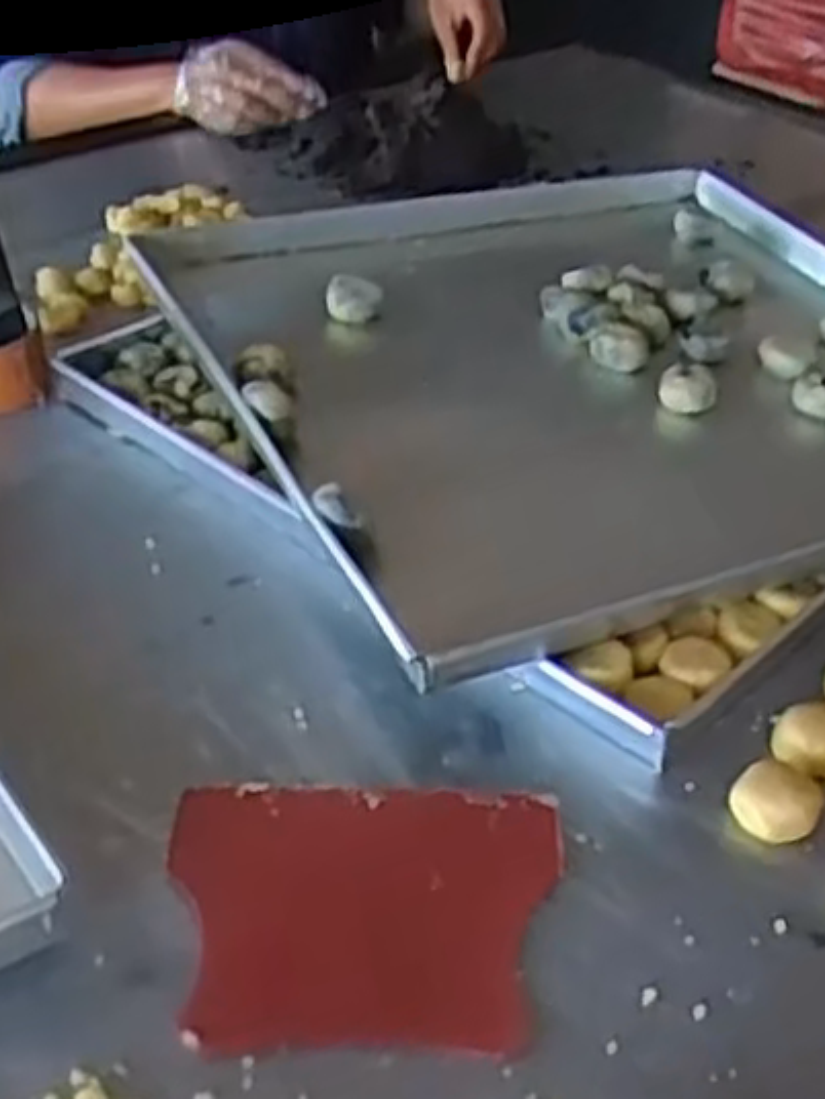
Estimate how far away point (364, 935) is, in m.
0.595
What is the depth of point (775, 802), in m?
0.653
